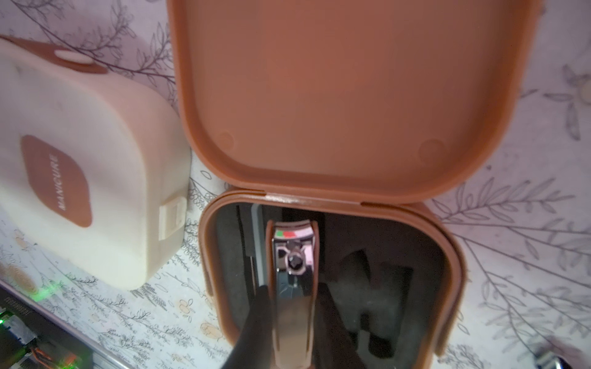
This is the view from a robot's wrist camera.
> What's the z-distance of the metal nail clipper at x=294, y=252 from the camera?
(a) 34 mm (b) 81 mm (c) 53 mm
(b) 81 mm
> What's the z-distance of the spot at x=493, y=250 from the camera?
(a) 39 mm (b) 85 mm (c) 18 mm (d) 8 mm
(b) 85 mm
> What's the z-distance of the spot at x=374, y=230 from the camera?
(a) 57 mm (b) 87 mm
(b) 87 mm
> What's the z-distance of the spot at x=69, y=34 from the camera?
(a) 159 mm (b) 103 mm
(b) 103 mm
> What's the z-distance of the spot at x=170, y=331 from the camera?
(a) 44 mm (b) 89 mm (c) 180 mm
(c) 180 mm
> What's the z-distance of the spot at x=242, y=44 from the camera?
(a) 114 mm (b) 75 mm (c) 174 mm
(b) 75 mm
